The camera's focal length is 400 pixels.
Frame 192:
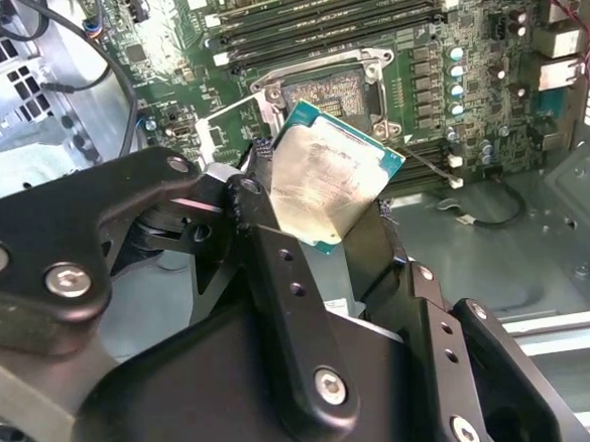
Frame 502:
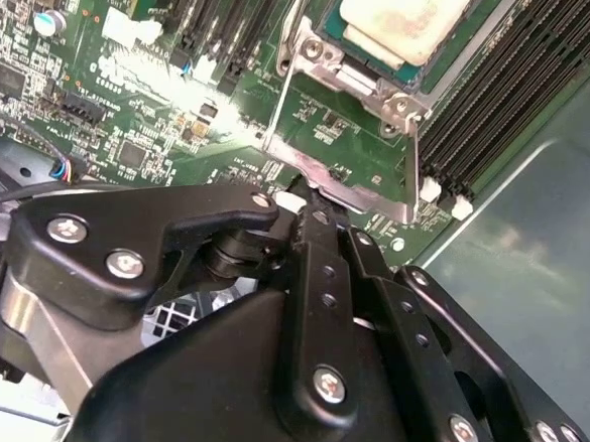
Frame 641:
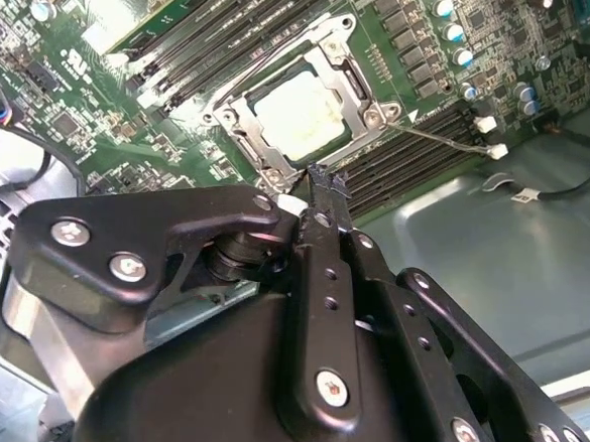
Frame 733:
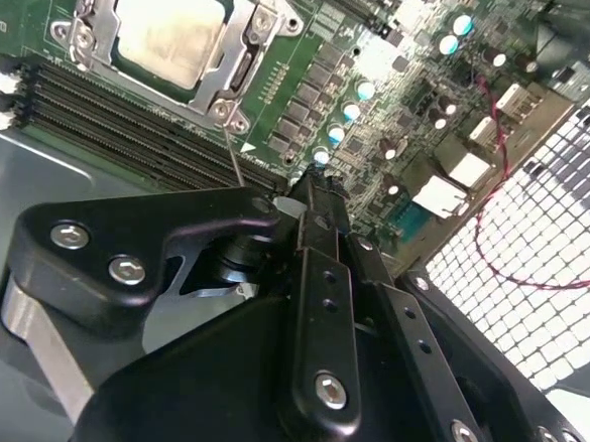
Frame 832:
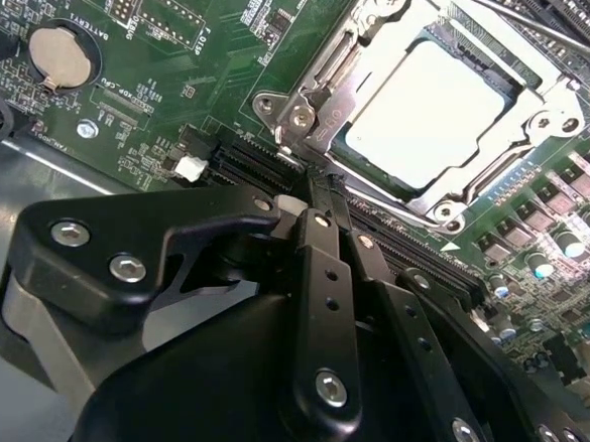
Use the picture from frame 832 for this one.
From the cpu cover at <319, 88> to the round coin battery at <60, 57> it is 9 cm.
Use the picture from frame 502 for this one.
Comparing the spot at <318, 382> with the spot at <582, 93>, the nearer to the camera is the spot at <318, 382>.
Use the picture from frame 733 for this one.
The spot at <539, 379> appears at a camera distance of 13 cm.
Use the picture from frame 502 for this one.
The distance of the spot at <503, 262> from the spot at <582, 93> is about 9 cm.
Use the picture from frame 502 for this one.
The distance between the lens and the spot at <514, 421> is 8 cm.
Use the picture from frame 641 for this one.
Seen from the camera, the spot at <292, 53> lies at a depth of 21 cm.
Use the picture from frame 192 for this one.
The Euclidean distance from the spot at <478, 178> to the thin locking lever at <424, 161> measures 5 cm.
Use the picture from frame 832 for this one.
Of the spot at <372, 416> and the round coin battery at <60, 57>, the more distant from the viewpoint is the round coin battery at <60, 57>.
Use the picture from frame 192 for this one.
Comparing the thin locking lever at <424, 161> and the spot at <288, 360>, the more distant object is the thin locking lever at <424, 161>.
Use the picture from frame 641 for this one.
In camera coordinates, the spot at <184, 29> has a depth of 20 cm.
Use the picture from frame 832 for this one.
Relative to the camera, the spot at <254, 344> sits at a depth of 7 cm.
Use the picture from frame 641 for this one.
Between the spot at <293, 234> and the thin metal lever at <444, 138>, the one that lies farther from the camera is the thin metal lever at <444, 138>.
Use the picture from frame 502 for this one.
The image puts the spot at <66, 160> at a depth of 18 cm.
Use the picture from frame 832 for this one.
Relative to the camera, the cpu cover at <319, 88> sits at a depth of 13 cm.
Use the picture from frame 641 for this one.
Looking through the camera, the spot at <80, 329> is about 7 cm away.
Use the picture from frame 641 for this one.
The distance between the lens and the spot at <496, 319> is 18 cm.
